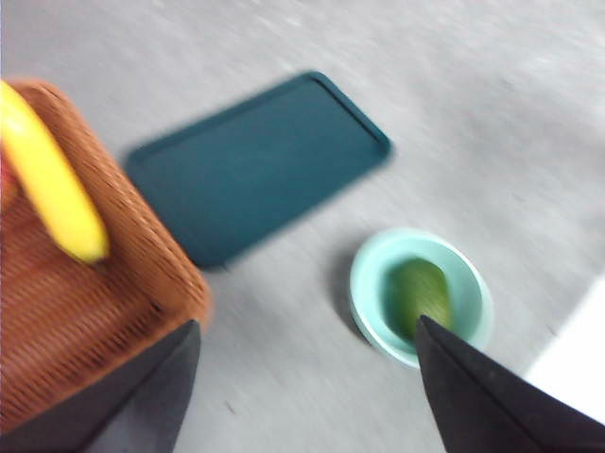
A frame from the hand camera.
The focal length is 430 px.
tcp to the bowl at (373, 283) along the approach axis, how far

Ignoring sideways offset, the bowl at (373, 283) is ahead of the fingertips along the gripper's pointing direction by 26.0 centimeters.

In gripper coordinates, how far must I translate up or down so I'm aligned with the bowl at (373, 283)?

The TCP, moving up or down in gripper coordinates to center on the bowl at (373, 283), needs to go 12.3 centimeters down.

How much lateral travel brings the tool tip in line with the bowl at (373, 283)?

The left/right displacement of the bowl at (373, 283) relative to the tool tip is 6.0 centimeters to the right.

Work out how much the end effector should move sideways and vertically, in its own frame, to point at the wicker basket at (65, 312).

The in-plane displacement from the gripper axis to the wicker basket at (65, 312) amounts to 19.7 centimeters to the left and 11.5 centimeters down.

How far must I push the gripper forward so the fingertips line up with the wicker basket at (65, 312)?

Depth-wise, along the approach, the wicker basket at (65, 312) lies in front of the fingers by 19.5 centimeters.

